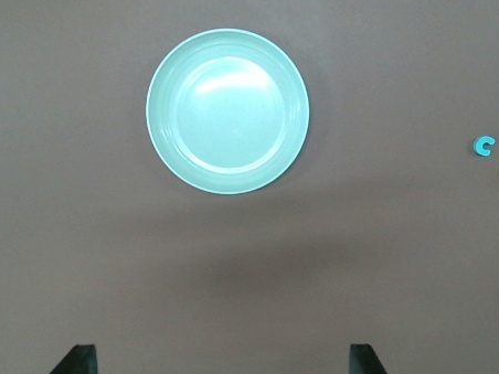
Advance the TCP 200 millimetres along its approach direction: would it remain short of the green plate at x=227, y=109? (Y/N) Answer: Y
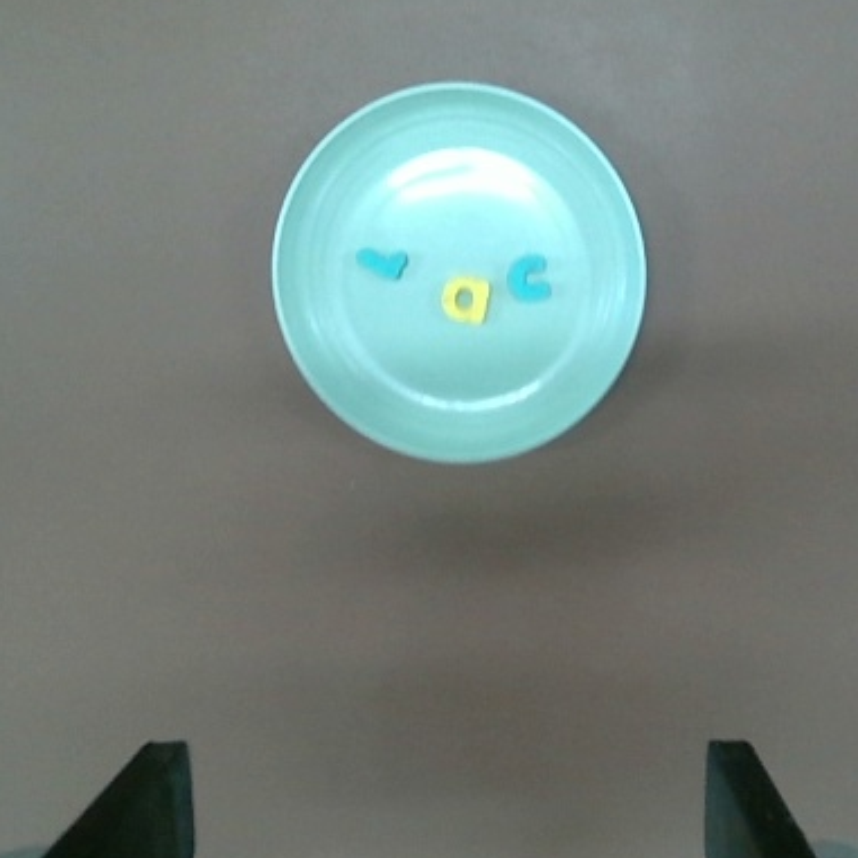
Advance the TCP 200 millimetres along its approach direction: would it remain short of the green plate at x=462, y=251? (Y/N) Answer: Y
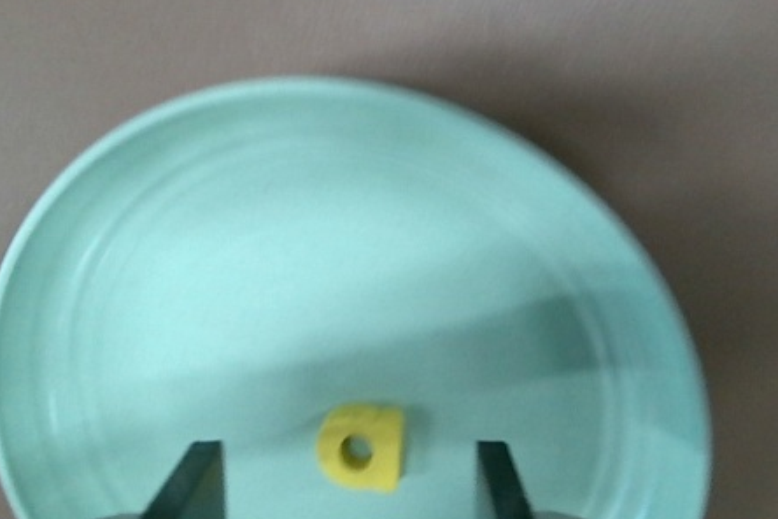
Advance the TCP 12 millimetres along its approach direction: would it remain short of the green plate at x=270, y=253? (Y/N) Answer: Y
